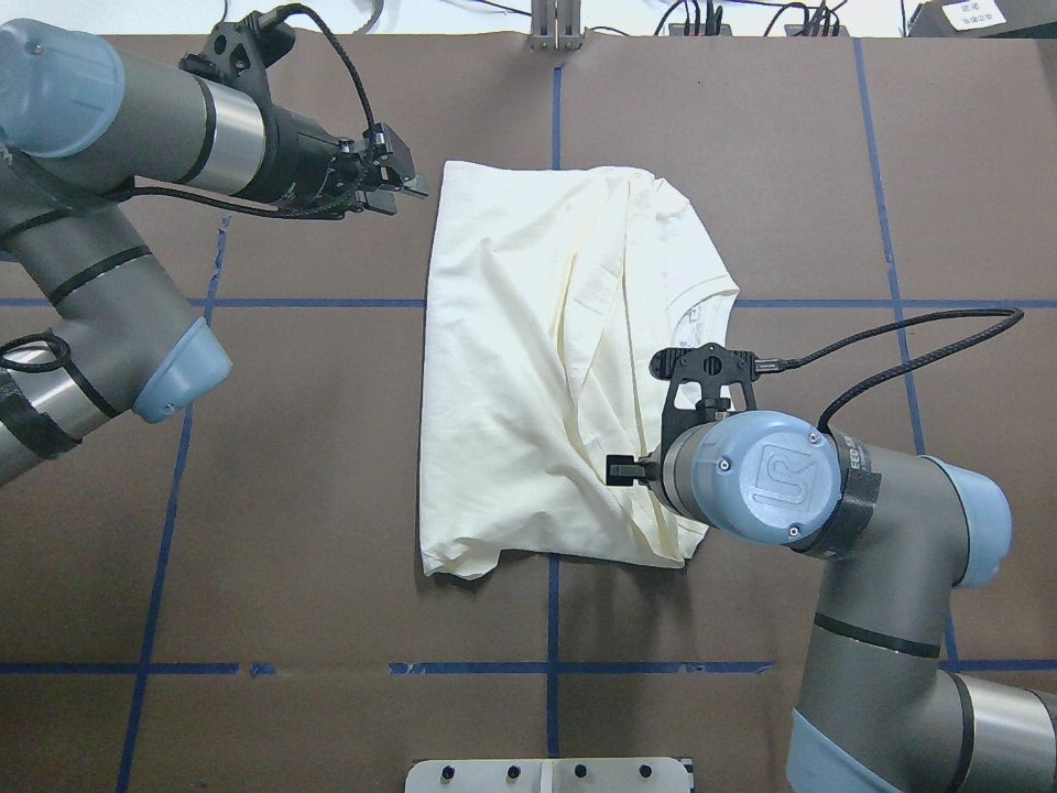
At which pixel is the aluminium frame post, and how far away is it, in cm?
(555, 24), 99.1 cm
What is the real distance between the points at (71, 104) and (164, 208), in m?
0.544
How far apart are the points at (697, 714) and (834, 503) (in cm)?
39.5
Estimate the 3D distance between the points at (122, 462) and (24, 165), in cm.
42.8
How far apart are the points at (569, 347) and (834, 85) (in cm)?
53.1
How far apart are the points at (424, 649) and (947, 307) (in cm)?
69.3
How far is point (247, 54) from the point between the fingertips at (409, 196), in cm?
18.7
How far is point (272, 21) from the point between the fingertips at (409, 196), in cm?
19.4
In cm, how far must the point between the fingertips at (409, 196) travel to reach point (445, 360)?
19.7
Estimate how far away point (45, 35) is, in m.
0.433
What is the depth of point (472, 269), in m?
0.898
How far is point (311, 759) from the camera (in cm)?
72.7
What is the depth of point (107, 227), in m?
0.530
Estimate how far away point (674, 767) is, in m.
0.715
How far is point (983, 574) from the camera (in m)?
0.470
